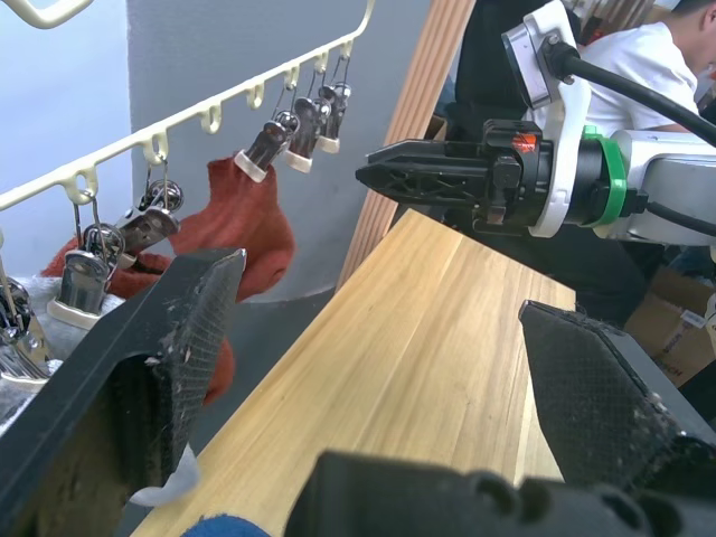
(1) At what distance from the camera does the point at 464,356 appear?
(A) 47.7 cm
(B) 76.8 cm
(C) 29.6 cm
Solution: (A) 47.7 cm
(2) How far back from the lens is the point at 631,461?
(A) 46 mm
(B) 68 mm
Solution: (B) 68 mm
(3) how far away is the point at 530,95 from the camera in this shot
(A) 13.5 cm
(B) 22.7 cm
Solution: (B) 22.7 cm
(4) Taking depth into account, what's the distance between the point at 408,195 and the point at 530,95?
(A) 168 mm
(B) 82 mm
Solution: (B) 82 mm
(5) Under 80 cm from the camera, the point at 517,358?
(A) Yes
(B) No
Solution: (A) Yes
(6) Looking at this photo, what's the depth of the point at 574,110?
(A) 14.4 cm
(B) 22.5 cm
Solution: (B) 22.5 cm
